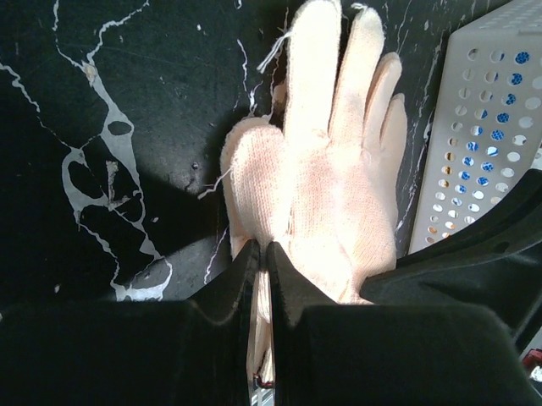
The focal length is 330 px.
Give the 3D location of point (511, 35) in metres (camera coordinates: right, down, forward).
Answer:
(0.174, -0.120, 0.231)

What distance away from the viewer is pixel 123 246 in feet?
0.401

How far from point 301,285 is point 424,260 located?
13.3 cm

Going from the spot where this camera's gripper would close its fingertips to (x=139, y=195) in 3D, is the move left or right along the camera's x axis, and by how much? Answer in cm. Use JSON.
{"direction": "left", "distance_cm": 4.4}

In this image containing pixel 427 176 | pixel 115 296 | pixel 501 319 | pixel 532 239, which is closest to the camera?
pixel 115 296

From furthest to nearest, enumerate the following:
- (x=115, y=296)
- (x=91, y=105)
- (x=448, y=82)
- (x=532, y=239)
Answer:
(x=448, y=82)
(x=532, y=239)
(x=115, y=296)
(x=91, y=105)

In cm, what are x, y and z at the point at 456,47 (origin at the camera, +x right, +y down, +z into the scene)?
(15.1, -12.5, 25.9)

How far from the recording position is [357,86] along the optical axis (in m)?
0.173

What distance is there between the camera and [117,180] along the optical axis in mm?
111

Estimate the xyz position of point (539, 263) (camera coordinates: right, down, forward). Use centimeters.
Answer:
(13.8, 2.9, 16.4)

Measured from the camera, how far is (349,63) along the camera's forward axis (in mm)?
163

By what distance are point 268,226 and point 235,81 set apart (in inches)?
2.39

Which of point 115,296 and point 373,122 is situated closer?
point 115,296

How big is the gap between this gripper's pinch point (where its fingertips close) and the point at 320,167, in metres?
0.050

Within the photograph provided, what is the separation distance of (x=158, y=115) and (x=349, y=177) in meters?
0.109

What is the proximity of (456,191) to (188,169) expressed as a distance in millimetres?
284

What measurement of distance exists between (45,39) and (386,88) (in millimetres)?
169

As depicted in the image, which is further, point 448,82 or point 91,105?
point 448,82

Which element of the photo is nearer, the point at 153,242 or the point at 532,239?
the point at 153,242

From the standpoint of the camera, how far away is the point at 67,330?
0.106ft

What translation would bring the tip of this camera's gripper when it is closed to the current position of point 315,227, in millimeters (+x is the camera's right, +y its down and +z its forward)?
(26, -8, 16)

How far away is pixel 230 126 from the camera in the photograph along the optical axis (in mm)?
138

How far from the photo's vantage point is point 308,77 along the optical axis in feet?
0.481

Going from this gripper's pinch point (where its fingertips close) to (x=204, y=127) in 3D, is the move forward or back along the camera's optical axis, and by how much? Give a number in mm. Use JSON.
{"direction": "back", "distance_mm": 20}

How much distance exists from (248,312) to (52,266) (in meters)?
0.068

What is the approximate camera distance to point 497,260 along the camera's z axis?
174 millimetres

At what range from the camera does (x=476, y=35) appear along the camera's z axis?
0.247 m
